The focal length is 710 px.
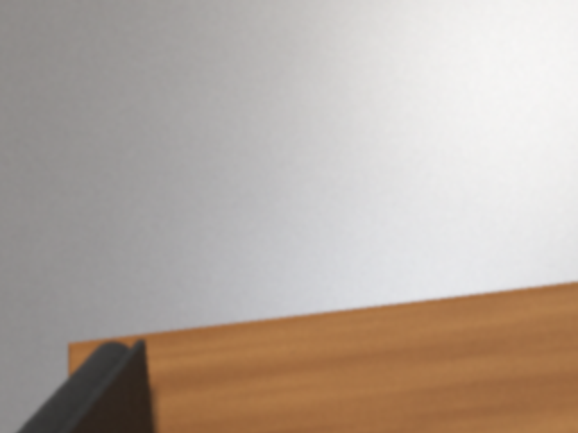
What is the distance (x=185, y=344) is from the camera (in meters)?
0.16

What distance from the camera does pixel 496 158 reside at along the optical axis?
175mm

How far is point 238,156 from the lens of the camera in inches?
7.50

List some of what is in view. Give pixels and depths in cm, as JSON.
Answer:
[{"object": "block", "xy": [403, 423], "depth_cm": 14.3}]

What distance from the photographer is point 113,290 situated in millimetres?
191

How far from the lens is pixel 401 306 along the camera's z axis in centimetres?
14.8
